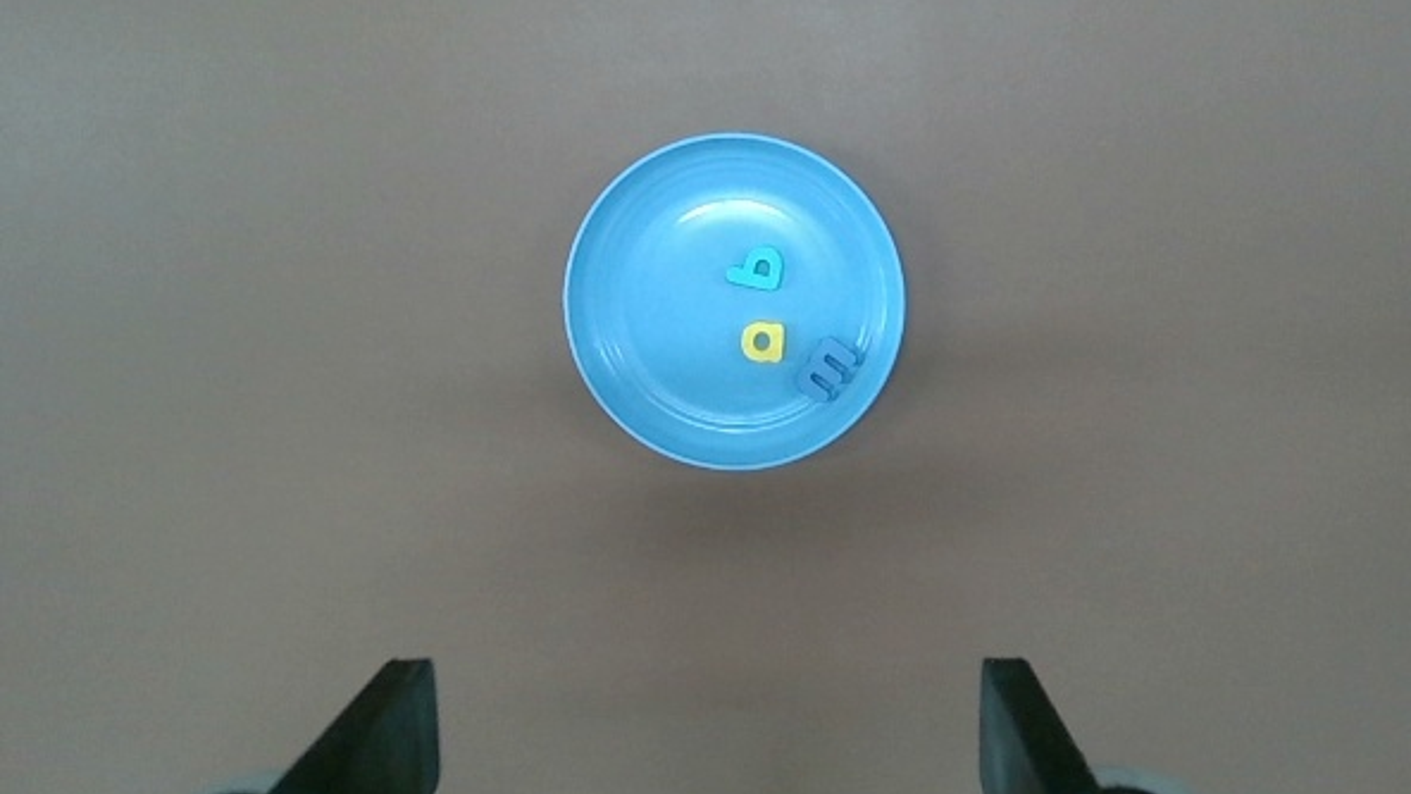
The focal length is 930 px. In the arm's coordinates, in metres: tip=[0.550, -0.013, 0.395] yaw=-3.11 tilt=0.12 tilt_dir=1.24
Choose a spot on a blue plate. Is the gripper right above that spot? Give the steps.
Blue plate: pixel (732, 301)
Spot straight below the gripper: (781, 300)
Gap right in the image ≈ -0.029 m
Gap up in the image ≈ 0.000 m
Image right, in the arm's axes = (cos(yaw), sin(yaw)) = (cos(-3.11), sin(-3.11)) = (-1.000, -0.032)
Image up, in the arm's axes = (-sin(yaw), cos(yaw)) = (0.032, -1.000)
Move = gap right × image right + gap up × image up = -0.029 × (-1.000, -0.032) + 0.000 × (0.032, -1.000) = (0.029, 0.001) m
Goal = tip + move = (0.550, -0.013) + (0.029, 0.001) = (0.579, -0.012) m
Distance to move = √(0.029² + 0.001²) = 0.029 m
Lined up (within 0.02 m)? 0.029 ≥ 0.02, so no
